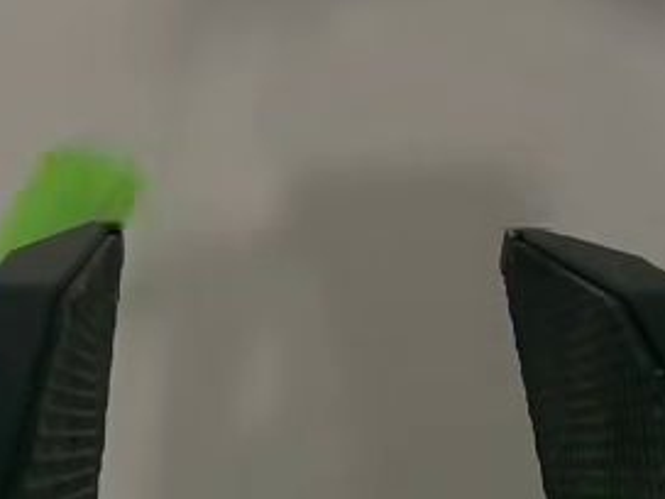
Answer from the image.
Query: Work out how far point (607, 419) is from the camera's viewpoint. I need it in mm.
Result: Maybe 81 mm.
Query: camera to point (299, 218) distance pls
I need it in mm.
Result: I'd say 206 mm.
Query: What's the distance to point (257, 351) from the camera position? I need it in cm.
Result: Roughly 19.2 cm.
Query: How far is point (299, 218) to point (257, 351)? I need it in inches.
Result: My estimate is 1.2 in.
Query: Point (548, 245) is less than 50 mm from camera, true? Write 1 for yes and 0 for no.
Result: 0
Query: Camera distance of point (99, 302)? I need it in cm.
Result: Roughly 8.8 cm.
